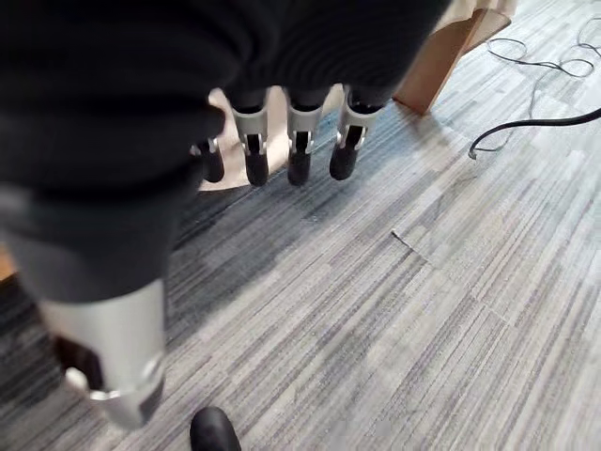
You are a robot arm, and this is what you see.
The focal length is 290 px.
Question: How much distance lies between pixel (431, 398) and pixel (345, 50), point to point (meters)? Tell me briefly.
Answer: Pixel (345, 50) lies at a distance from pixel (431, 398) of about 0.571 meters.

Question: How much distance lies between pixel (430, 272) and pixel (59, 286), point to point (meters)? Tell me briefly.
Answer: Pixel (59, 286) lies at a distance from pixel (430, 272) of about 0.651 meters.

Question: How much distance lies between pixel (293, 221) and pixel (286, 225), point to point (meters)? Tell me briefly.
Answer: Pixel (286, 225) lies at a distance from pixel (293, 221) of about 0.020 meters.

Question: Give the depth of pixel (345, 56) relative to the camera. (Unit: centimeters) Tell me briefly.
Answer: From where the picture was taken, pixel (345, 56) is about 7.5 centimeters away.

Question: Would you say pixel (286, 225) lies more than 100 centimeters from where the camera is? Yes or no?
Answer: No

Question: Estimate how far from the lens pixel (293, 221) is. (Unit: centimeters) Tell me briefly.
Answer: In camera coordinates, pixel (293, 221) has a depth of 65.5 centimeters.

